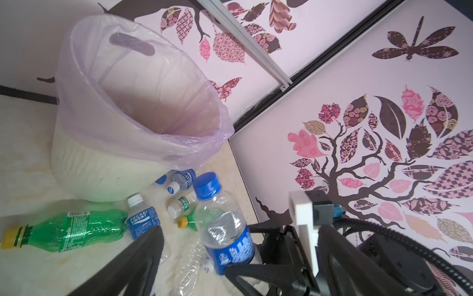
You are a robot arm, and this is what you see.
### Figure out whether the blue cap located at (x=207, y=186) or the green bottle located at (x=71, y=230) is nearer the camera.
blue cap

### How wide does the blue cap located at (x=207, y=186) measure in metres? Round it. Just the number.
0.03

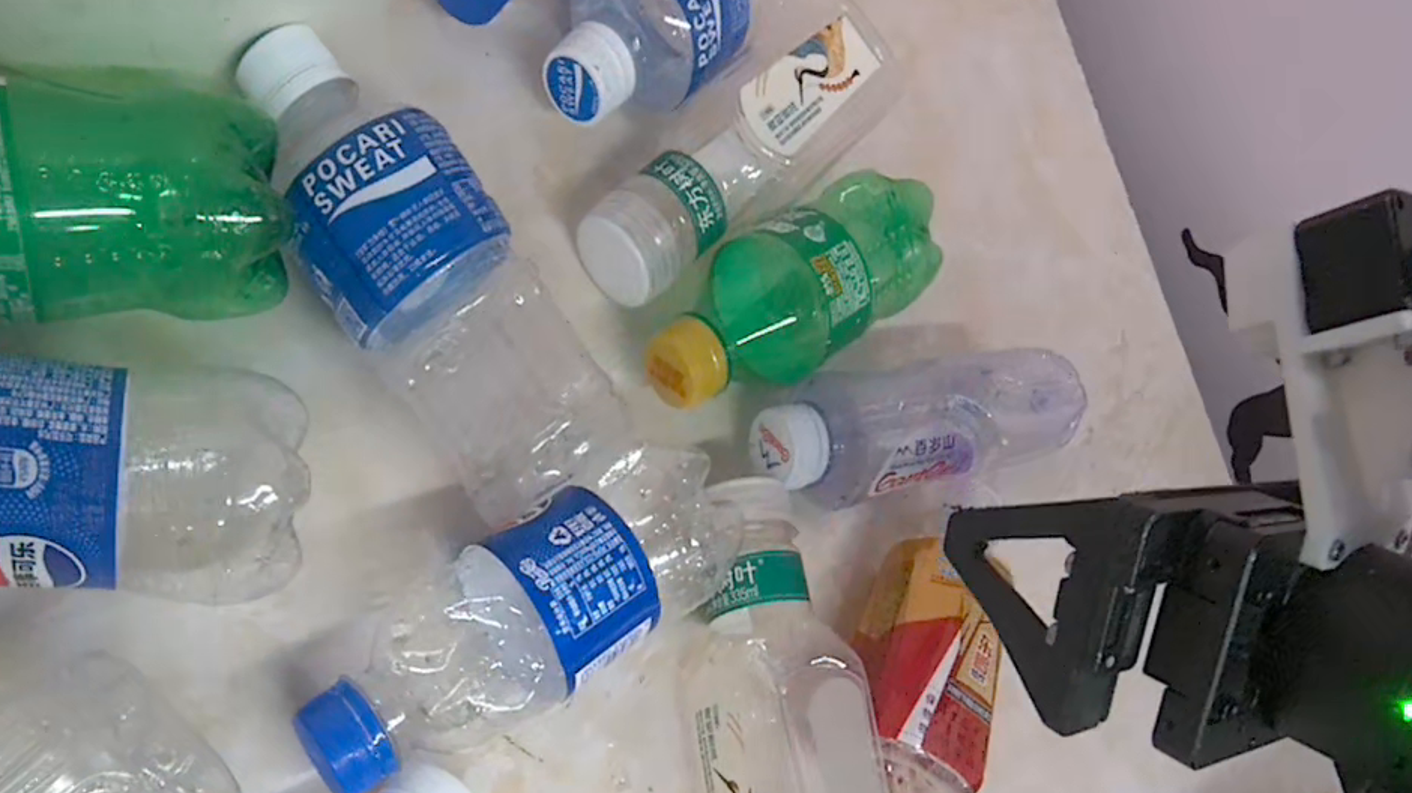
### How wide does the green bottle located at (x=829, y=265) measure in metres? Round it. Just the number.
0.06

